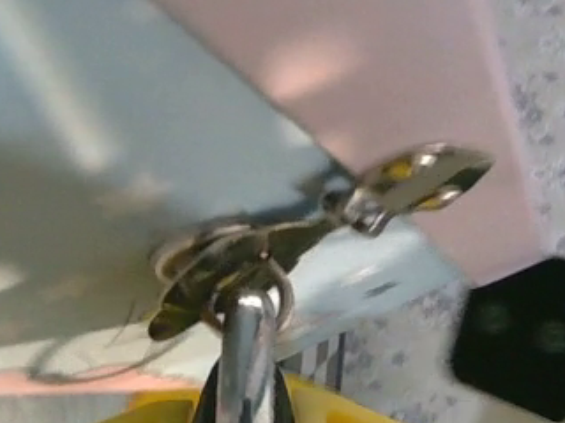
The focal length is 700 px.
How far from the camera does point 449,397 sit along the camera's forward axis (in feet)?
2.051

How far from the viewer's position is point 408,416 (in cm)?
63.3

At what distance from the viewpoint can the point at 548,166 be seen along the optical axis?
618mm

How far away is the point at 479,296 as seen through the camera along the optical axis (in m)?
0.201

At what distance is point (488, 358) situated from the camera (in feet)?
0.641

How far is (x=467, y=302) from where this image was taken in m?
0.203

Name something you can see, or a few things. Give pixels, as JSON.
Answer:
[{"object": "small shiny clasp", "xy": [417, 177]}]

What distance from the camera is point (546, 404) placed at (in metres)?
0.182
